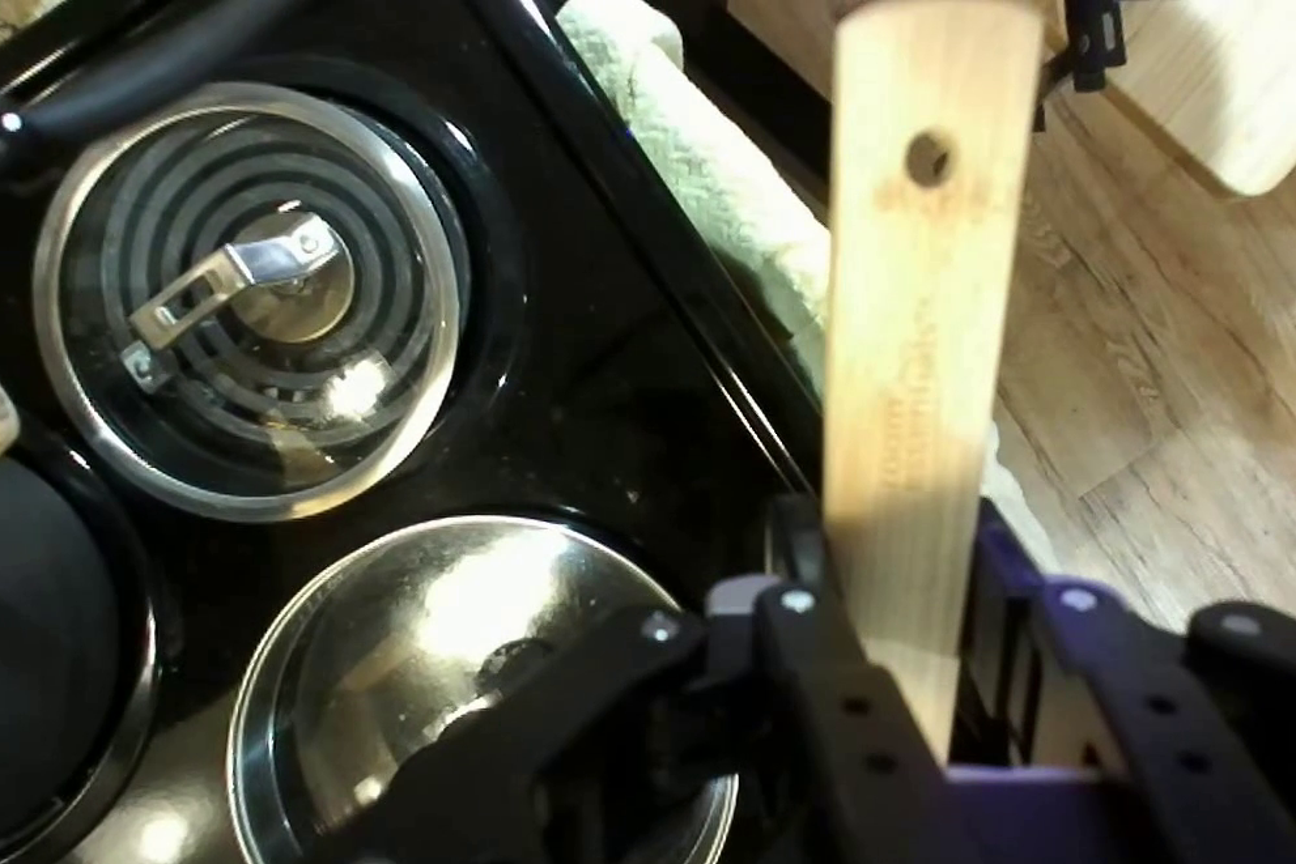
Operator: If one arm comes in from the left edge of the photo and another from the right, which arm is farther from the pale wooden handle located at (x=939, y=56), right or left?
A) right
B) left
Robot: B
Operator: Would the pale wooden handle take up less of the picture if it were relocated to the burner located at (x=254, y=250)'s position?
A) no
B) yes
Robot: B
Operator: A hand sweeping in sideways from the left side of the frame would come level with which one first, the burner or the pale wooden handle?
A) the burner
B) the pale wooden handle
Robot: A
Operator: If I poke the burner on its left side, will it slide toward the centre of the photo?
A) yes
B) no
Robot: A
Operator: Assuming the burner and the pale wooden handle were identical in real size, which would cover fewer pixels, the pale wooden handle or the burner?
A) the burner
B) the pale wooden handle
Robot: A
